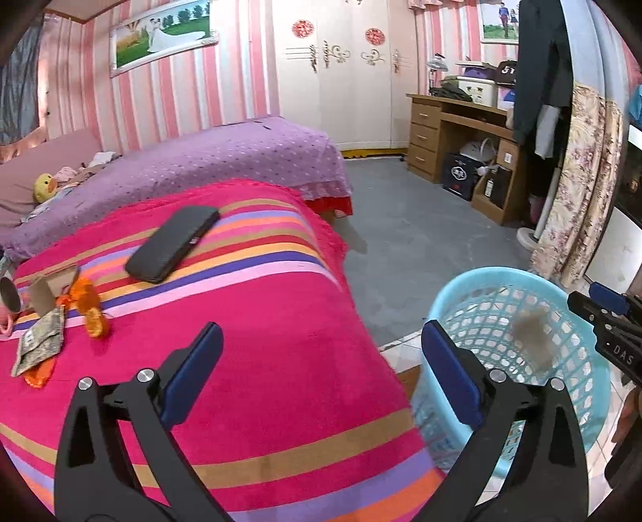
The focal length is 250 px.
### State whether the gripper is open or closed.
The jaws are spread apart, so it is open.

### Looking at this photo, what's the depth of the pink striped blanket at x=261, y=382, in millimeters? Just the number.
155

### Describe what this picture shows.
A bedroom with pink striped walls, a bed with a bright striped cover holding a black case and small items, another bed with a purple cover, a wooden desk, a white wardrobe and a light blue plastic basket, with black gripper jaws in the foreground.

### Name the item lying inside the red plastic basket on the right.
The basket is light blue, not red.

